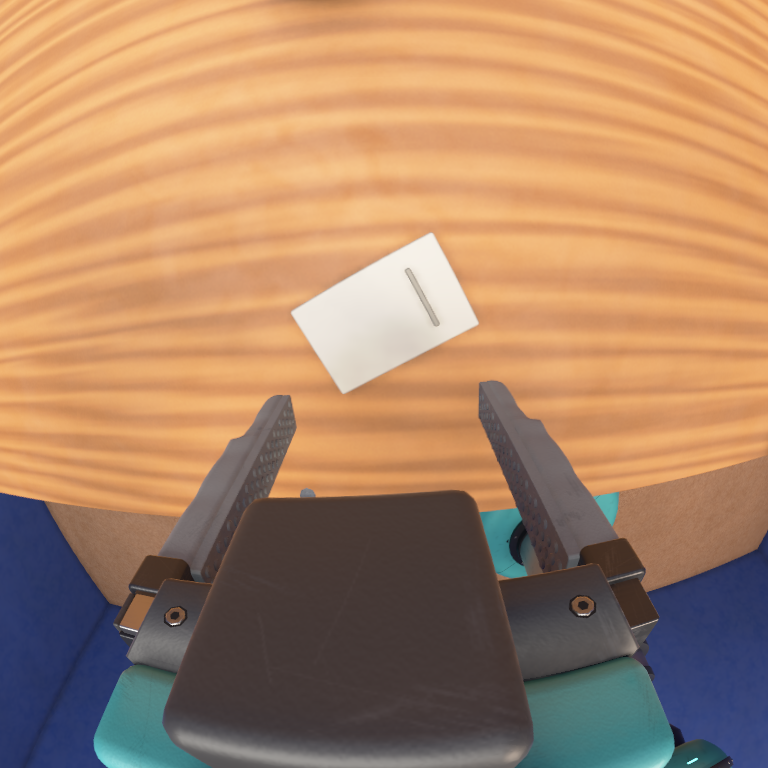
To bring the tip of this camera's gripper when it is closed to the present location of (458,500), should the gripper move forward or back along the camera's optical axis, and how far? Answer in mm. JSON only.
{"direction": "back", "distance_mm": 122}

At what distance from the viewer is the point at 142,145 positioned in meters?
0.16

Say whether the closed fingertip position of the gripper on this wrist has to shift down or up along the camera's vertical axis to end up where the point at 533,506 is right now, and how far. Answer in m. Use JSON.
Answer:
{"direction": "down", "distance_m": 0.023}

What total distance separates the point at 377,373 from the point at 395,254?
65 mm

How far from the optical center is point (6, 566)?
3.115ft

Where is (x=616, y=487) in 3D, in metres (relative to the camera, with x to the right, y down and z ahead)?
(0.172, 0.077, 0.248)

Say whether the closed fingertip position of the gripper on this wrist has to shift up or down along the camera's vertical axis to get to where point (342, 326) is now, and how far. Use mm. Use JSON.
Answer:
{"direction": "up", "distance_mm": 39}

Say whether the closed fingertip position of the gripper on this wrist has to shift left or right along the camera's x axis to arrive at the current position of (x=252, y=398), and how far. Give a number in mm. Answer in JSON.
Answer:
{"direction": "left", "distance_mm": 79}

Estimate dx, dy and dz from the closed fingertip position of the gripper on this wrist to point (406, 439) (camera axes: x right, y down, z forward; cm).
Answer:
(1.3, 2.4, 6.3)

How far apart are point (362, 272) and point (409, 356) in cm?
5.1

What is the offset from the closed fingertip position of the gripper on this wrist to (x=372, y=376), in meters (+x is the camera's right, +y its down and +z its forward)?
(-0.007, -0.013, 0.045)

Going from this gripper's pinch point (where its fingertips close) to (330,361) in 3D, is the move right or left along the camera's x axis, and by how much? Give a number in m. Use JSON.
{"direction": "left", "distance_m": 0.030}

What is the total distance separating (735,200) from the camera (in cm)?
16.4

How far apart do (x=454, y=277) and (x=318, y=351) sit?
8.2 cm

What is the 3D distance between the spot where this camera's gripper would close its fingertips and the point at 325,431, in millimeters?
74

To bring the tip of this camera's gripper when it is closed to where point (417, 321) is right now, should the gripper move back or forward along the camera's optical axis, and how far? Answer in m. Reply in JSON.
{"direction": "forward", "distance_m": 0.033}

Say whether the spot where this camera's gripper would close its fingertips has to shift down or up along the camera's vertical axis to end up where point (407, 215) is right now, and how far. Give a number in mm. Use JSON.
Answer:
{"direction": "up", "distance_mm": 94}

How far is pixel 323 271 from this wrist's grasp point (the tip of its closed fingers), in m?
0.08

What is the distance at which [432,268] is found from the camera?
190mm

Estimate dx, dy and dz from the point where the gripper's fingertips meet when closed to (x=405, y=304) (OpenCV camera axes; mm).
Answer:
(10, -50, 29)
